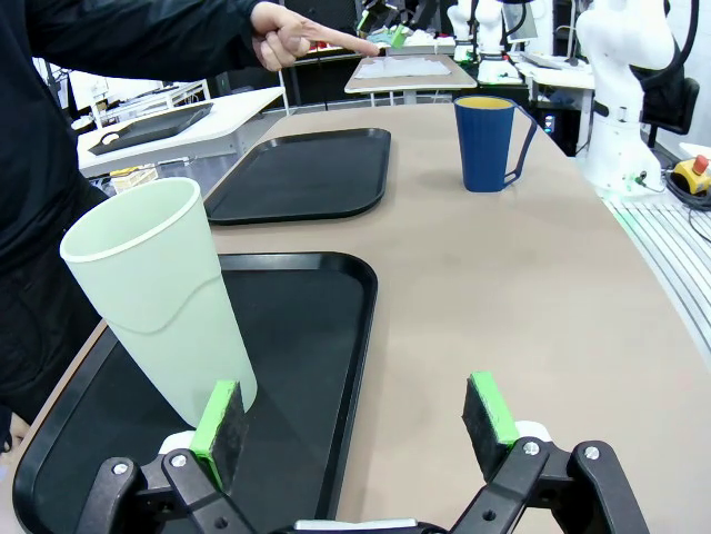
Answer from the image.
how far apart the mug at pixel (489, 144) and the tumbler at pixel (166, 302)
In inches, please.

around 16.5 inches

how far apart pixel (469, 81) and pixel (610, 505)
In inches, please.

around 75.5 inches

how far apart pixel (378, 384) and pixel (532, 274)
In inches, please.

around 7.6 inches

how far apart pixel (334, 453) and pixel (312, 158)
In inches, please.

around 21.2 inches

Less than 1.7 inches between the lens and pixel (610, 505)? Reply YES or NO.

NO

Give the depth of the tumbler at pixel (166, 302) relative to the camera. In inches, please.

around 7.3 inches

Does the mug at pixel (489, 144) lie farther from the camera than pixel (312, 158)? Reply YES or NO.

NO

